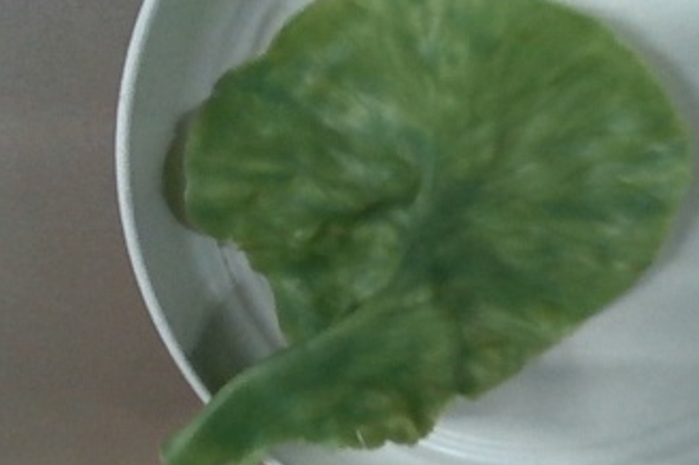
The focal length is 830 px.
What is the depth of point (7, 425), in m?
0.248
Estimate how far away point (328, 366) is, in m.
0.196
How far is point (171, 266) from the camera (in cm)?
20.1
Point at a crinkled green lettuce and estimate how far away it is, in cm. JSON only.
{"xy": [449, 166], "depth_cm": 19.5}
